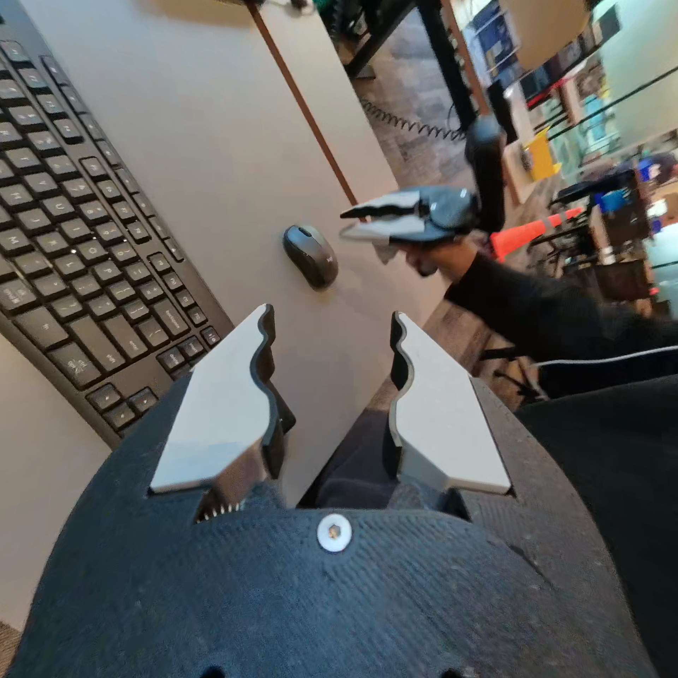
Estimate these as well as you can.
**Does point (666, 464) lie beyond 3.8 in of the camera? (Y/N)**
Y

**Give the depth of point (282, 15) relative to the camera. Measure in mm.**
465

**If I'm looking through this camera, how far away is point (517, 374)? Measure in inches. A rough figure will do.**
113

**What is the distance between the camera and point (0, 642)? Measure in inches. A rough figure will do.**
8

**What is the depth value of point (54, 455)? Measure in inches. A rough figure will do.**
9

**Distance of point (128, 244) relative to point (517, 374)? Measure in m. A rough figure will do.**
3.33

